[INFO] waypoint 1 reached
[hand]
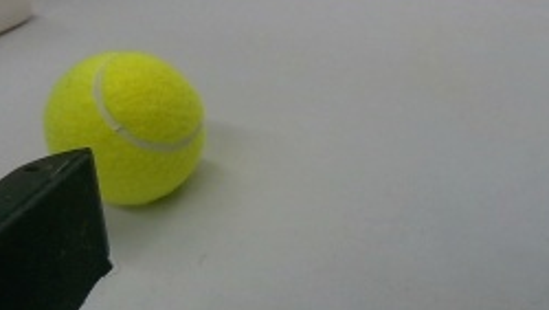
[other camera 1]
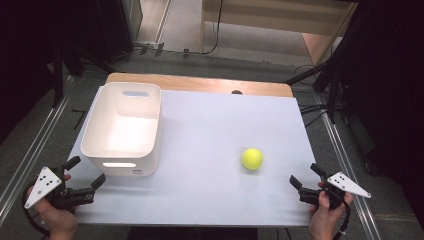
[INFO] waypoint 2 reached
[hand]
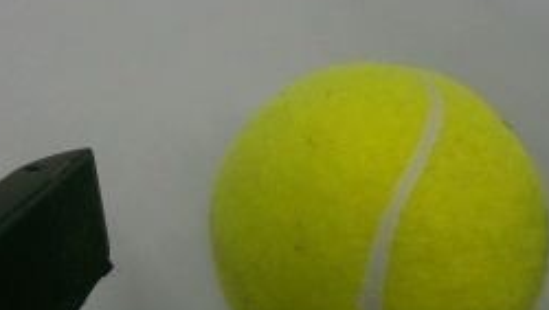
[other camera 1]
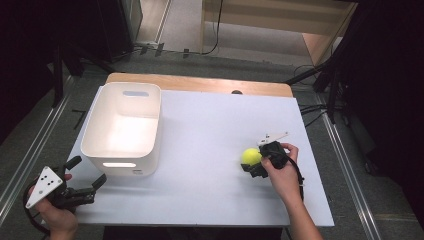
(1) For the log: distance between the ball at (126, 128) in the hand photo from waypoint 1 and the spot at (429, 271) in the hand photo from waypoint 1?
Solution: ~4.8 inches
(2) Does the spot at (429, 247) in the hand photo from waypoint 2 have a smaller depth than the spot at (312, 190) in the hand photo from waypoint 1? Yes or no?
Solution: Yes
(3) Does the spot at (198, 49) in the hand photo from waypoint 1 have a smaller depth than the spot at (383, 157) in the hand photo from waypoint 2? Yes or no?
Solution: No
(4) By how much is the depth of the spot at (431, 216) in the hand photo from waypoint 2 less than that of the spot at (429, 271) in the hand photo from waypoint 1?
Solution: 3.7 inches
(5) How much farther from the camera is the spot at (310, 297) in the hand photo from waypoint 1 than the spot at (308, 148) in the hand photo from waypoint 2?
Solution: 3.4 inches
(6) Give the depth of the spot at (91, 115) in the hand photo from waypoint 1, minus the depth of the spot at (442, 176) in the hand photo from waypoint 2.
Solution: 4.5 inches
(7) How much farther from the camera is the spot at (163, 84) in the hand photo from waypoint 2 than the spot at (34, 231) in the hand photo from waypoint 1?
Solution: 3.1 inches
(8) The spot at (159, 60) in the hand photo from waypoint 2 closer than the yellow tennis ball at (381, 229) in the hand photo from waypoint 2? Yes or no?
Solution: No
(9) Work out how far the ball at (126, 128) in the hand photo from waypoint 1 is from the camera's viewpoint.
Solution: ~7.2 inches
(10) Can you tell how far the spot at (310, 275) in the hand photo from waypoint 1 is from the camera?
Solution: ~6.7 inches
